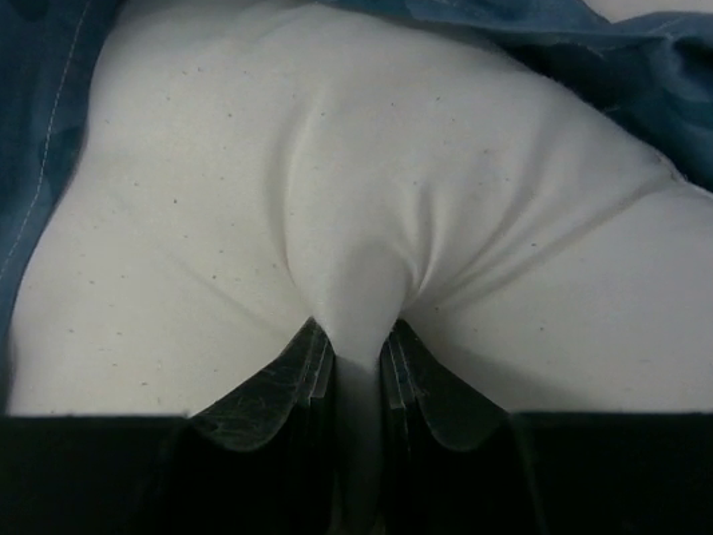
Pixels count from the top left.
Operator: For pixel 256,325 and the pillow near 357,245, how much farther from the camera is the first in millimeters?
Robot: The distance from the camera to pixel 256,325 minus the distance to the pillow near 357,245 comes out to 25 mm.
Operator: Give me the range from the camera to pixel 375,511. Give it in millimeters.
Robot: The scene depth at pixel 375,511 is 107 mm.
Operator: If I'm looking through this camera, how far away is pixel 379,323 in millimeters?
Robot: Seen from the camera, pixel 379,323 lies at a depth of 128 mm.
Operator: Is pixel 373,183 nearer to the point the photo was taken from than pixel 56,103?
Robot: yes
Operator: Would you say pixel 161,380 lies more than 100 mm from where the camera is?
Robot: yes
